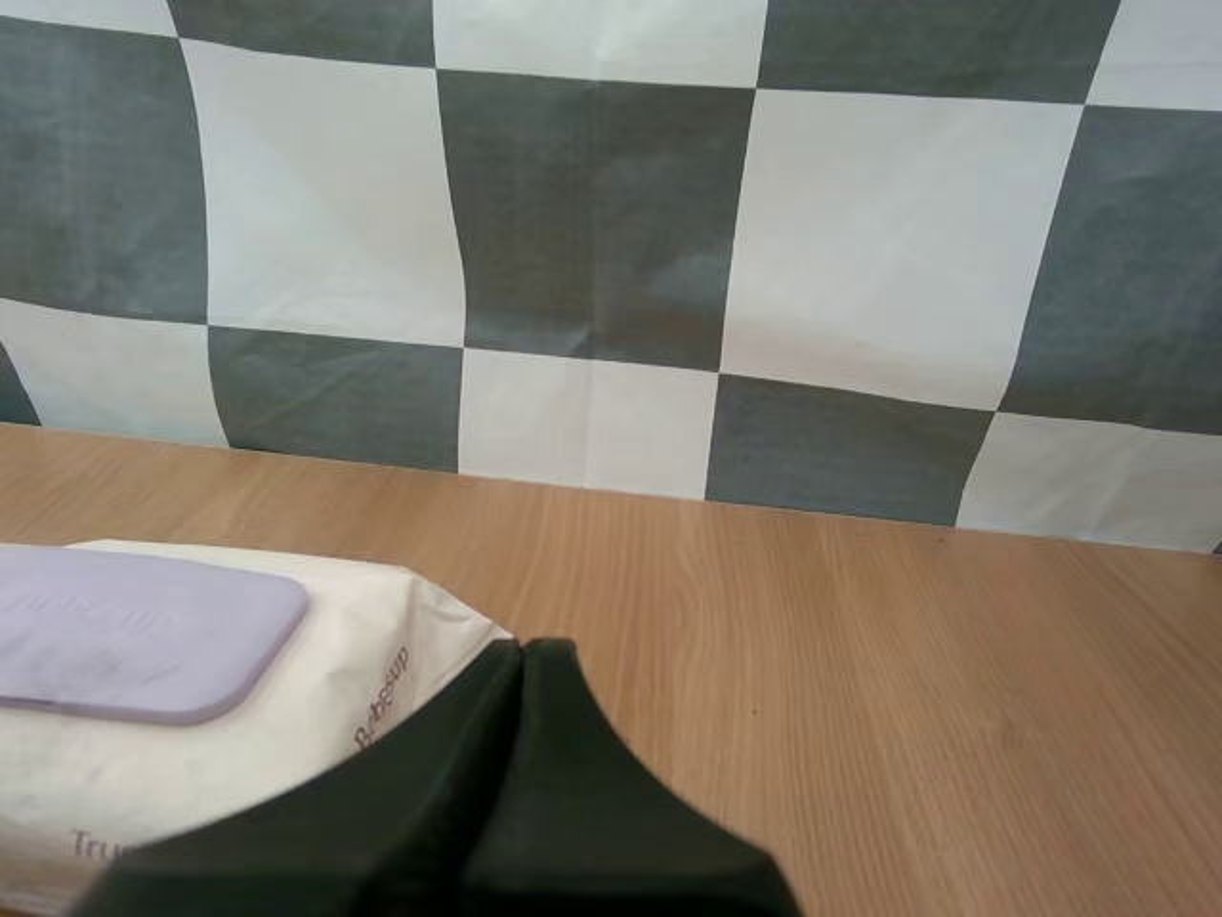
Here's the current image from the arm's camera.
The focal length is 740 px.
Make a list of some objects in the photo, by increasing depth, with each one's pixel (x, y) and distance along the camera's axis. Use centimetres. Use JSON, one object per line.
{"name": "white wipes package", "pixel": [373, 644], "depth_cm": 23.2}
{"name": "black and white checkered cloth", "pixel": [930, 260], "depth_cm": 38.4}

